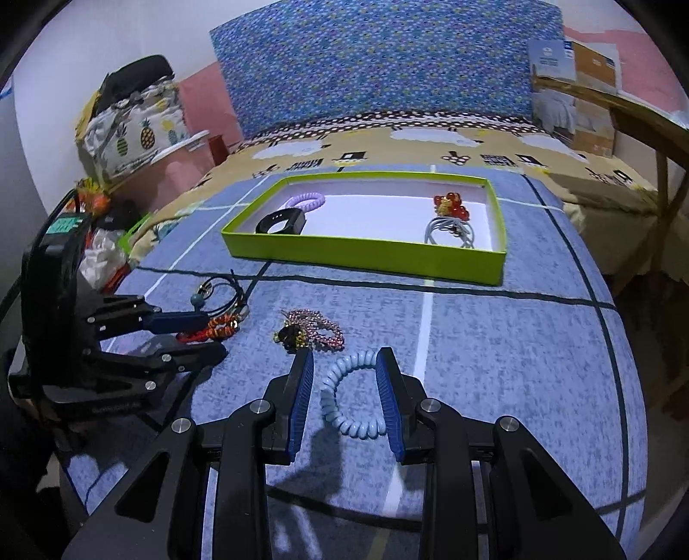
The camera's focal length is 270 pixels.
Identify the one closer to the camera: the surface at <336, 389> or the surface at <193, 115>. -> surface at <336, 389>
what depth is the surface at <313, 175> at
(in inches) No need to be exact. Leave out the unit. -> 14
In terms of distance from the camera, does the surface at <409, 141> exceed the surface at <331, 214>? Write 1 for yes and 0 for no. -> 1
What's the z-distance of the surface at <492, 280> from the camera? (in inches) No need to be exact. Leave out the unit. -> 7
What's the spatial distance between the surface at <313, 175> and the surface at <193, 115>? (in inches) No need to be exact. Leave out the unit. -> 62
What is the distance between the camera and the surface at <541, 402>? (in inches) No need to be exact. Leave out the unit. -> 5
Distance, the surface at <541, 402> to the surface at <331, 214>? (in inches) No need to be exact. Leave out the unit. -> 11
